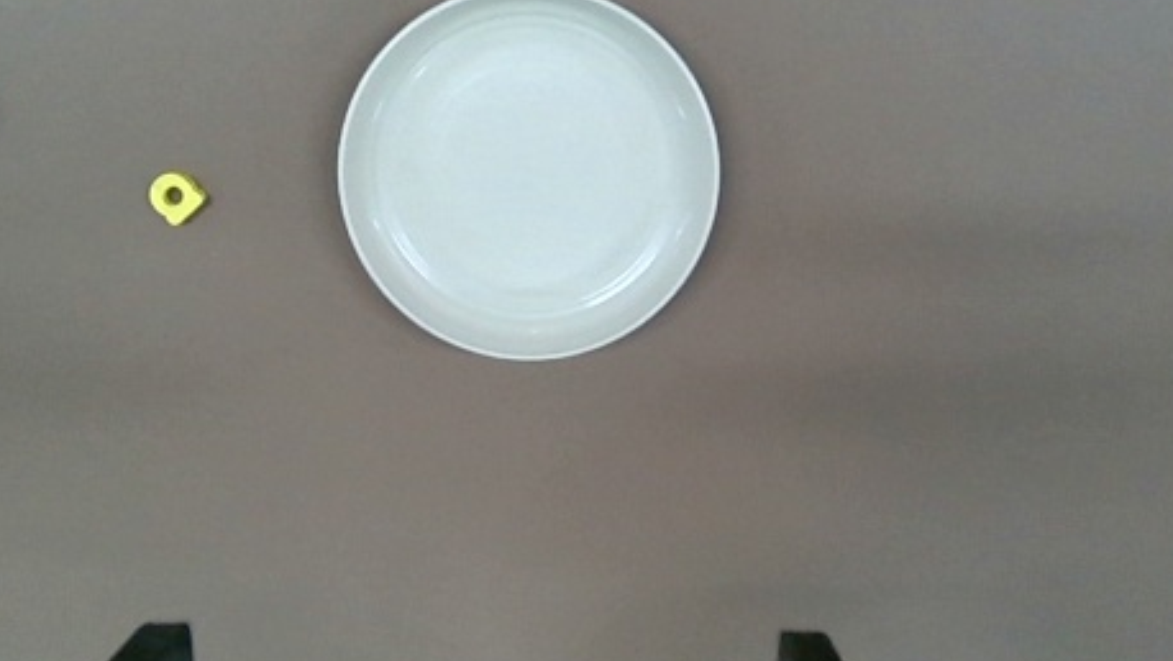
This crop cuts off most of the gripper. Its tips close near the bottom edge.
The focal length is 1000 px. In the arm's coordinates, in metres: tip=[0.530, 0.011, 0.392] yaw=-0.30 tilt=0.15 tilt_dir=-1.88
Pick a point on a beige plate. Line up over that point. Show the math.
Beige plate: at (528, 170)
Where the gripper would land: (533, 209)
Error right in the image ~ -0.001 m
Error up in the image ~ 0.022 m
Image right, in the arm's axes = (cos(yaw), sin(yaw)) = (cos(-0.30), sin(-0.30)) = (0.955, -0.296)
Image up, in the arm's axes = (-sin(yaw), cos(yaw)) = (0.296, 0.955)
Move = error right * image right + error up * image up = -0.001 * (0.955, -0.296) + 0.022 * (0.296, 0.955) = (0.006, 0.021) m
New position = tip + move = (0.530, 0.011) + (0.006, 0.021) = (0.536, 0.032) m
Distance to move = sqrt(0.006**2 + 0.021**2) = 0.022 m
Lined up to begin with (within 0.02 m)? 0.022 >= 0.02, so no
